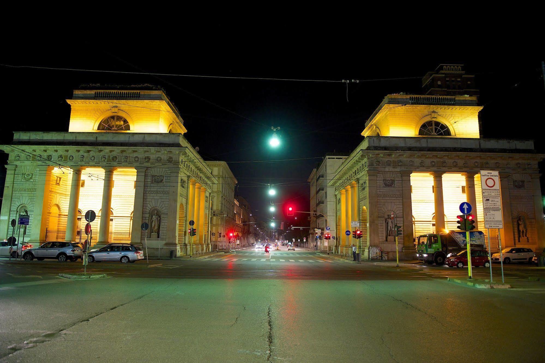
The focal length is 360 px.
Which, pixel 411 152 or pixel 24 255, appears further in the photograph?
pixel 411 152

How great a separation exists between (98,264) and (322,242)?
54.0 meters

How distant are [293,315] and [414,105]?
35200mm

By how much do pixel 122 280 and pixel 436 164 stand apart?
3163cm

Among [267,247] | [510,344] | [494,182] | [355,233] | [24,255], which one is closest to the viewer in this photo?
[510,344]

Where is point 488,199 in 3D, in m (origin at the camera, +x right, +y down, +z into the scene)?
(8.84, 0.72, 14.74)

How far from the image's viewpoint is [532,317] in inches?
324

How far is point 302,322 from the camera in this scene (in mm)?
7418

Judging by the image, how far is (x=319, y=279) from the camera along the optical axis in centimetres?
1627

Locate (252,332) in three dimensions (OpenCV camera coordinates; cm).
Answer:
(-37, 277, 659)

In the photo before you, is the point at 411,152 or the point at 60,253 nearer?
the point at 60,253

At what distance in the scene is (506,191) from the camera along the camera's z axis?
36500 millimetres

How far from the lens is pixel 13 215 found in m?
34.5

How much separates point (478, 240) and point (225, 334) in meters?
30.8

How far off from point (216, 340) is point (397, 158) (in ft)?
109

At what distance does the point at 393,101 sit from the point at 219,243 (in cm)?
4368

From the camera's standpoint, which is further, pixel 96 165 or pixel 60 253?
pixel 96 165

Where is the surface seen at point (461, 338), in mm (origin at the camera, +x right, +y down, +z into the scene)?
(3341, 2767, 6348)

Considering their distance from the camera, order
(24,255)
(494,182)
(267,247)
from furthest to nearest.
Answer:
(267,247) > (24,255) > (494,182)

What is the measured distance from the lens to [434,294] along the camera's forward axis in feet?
38.0

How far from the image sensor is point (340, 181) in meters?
50.4

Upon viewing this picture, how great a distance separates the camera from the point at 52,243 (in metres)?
27.3

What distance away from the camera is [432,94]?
48594 millimetres
